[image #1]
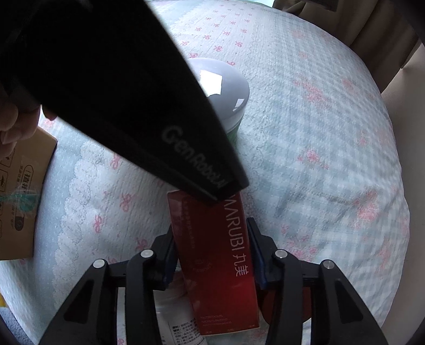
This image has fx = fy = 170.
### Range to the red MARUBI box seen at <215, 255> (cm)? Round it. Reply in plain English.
The depth of the red MARUBI box seen at <215, 255> is 8 cm.

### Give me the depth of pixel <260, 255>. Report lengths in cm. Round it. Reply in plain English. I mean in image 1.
From where the picture was taken, pixel <260, 255> is about 7 cm away.

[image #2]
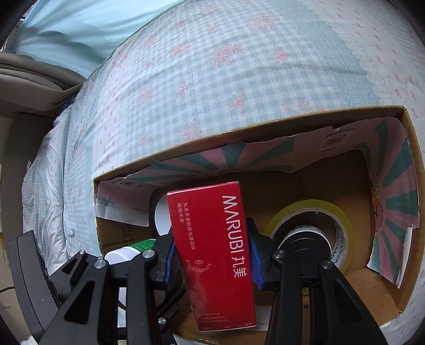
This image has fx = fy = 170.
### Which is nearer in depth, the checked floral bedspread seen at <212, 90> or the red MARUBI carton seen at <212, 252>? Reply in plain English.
For the checked floral bedspread seen at <212, 90> versus the red MARUBI carton seen at <212, 252>, closer to the camera is the red MARUBI carton.

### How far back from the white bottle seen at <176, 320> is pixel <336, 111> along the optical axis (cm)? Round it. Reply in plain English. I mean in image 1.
Along the viewing axis, pixel <336, 111> lies beyond the white bottle seen at <176, 320> by 9 cm.

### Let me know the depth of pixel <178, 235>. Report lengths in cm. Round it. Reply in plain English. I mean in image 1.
Pixel <178, 235> has a depth from the camera of 8 cm.

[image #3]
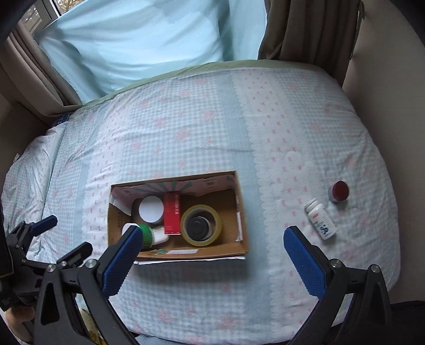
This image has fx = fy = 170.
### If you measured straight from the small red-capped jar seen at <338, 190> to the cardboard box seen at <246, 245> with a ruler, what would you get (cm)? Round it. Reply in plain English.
distance from the small red-capped jar seen at <338, 190> to the cardboard box seen at <246, 245> is roughly 29 cm

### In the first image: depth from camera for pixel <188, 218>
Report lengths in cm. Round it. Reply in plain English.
From the look of it, pixel <188, 218> is 9 cm from the camera.

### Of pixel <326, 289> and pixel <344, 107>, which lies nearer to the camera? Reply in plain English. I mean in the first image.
Weighing pixel <326, 289> against pixel <344, 107> for camera distance, the nearer is pixel <326, 289>.

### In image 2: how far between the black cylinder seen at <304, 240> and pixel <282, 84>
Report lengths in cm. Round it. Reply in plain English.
The segment joining the black cylinder seen at <304, 240> and pixel <282, 84> has a length of 18 cm.

